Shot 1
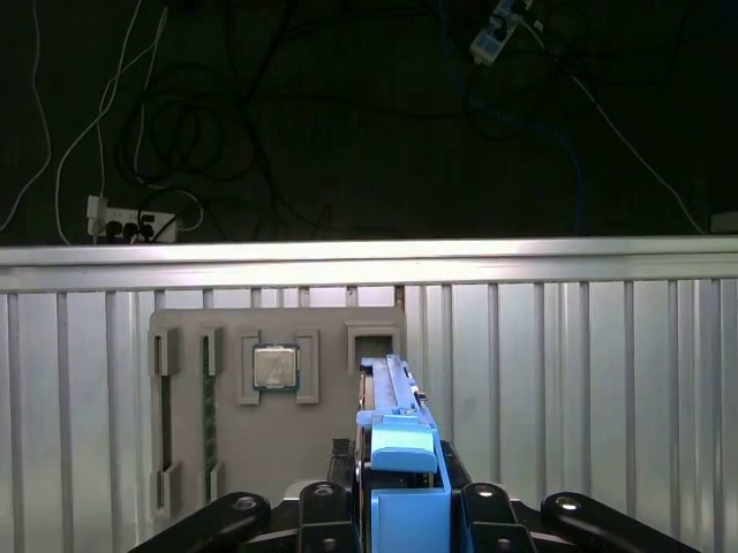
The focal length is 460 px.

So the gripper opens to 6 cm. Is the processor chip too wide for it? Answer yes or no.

No.

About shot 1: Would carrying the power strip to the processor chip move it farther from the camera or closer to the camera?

Closer.

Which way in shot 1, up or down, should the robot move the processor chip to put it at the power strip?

Up.

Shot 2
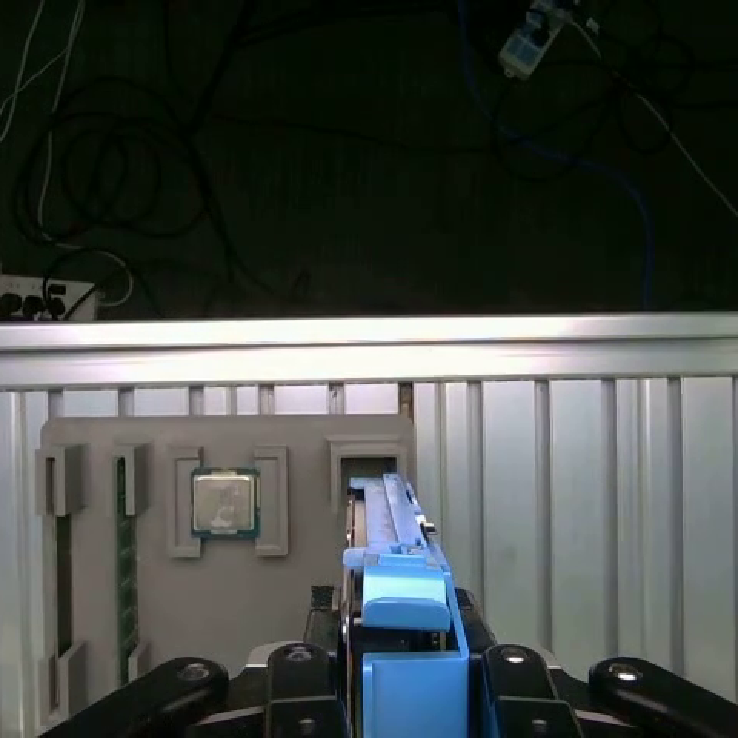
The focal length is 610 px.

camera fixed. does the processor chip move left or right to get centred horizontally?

Right.

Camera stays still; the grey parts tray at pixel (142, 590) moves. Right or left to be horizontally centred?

Right.

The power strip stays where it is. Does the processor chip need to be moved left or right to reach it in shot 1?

Left.

